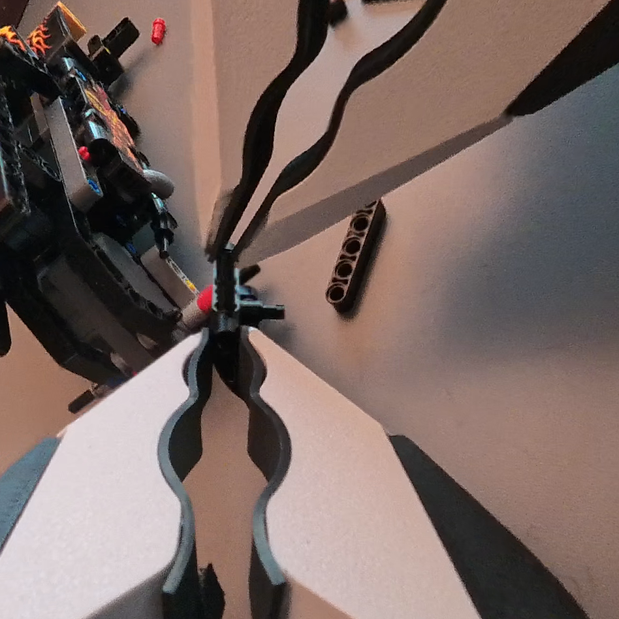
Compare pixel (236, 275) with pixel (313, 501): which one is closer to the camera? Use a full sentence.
Pixel (236, 275) and pixel (313, 501) differ in depth, and the closer of them is pixel (313, 501).
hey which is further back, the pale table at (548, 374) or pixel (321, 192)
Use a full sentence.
Of the pale table at (548, 374) and pixel (321, 192), the camera is farther from the pale table at (548, 374).
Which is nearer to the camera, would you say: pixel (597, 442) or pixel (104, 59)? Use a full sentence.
Between pixel (597, 442) and pixel (104, 59), the one that comes first in depth is pixel (597, 442).
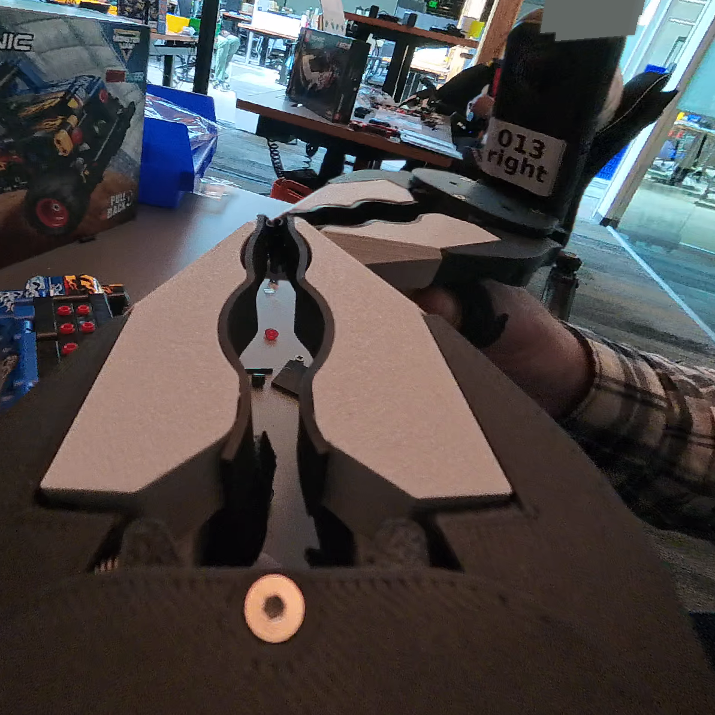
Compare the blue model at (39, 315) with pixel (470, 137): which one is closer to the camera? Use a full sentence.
The blue model at (39, 315) and pixel (470, 137) differ in depth, and the closer of them is the blue model at (39, 315).
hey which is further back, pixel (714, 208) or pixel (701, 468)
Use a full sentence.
Of pixel (714, 208) and pixel (701, 468), the camera is farther from pixel (714, 208).
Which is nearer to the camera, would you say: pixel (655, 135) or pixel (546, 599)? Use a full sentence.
Between pixel (655, 135) and pixel (546, 599), the one that comes first in depth is pixel (546, 599).
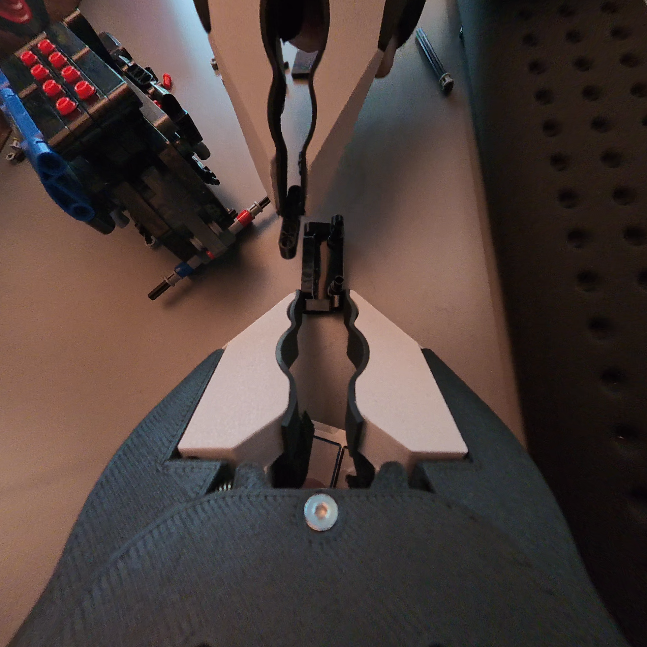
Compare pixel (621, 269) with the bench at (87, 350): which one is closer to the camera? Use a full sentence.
Pixel (621, 269) and the bench at (87, 350) differ in depth, and the closer of them is pixel (621, 269).
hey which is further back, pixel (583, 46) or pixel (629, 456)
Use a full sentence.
Of pixel (583, 46) and pixel (629, 456), the camera is farther from pixel (583, 46).
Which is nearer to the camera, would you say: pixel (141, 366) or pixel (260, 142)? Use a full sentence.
Between pixel (141, 366) and pixel (260, 142), the one that comes first in depth is pixel (260, 142).
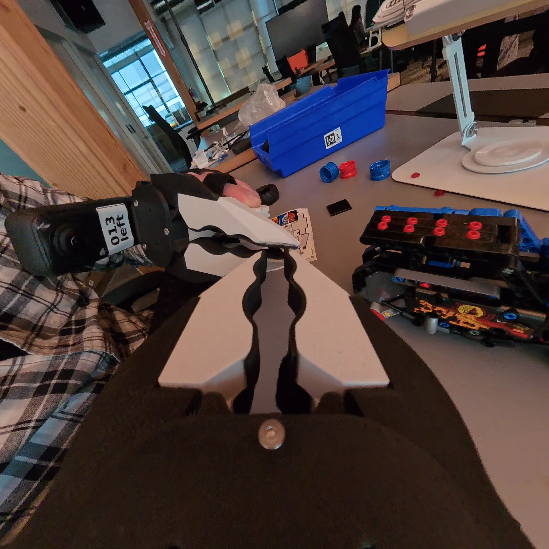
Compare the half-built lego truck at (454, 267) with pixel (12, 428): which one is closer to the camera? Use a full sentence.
The half-built lego truck at (454, 267) and pixel (12, 428) differ in depth, and the closer of them is the half-built lego truck at (454, 267).
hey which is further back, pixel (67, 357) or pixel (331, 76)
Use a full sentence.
Of pixel (67, 357) and pixel (331, 76), the camera is farther from pixel (331, 76).
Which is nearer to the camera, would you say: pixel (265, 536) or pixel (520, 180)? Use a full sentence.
Between pixel (265, 536) and pixel (520, 180), the one that comes first in depth is pixel (265, 536).
